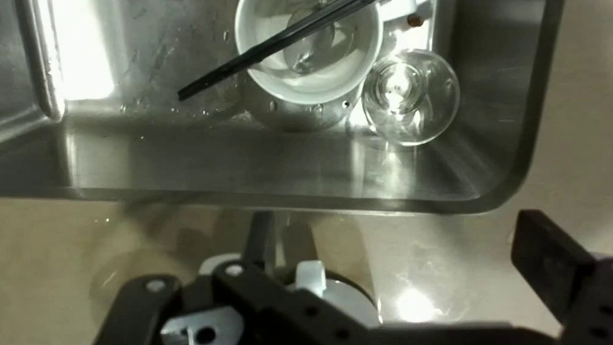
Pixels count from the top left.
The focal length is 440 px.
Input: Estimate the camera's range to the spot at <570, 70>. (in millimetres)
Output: 230
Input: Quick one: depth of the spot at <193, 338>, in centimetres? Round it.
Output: 11
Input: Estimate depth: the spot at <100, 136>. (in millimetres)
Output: 425
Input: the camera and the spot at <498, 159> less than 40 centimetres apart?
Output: yes
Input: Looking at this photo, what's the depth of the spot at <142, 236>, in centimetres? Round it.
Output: 27
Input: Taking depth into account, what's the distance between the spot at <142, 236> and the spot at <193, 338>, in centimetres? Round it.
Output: 18
